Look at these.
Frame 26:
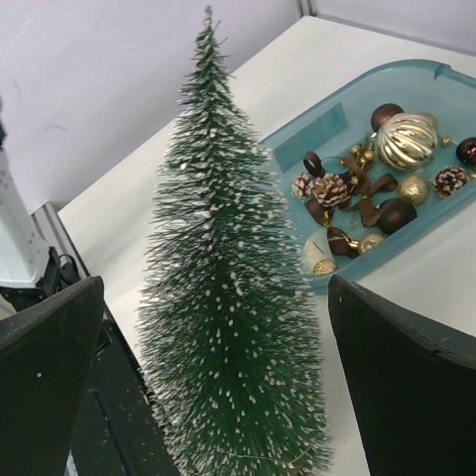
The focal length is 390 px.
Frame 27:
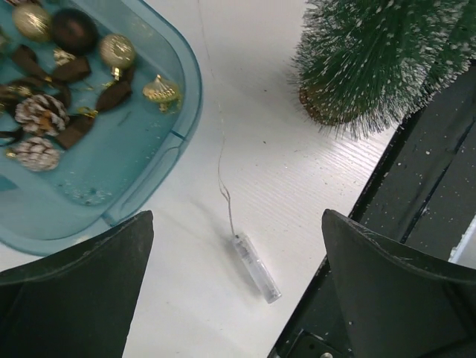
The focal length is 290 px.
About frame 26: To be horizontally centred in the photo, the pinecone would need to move left.
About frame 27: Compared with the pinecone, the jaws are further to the right in the image.
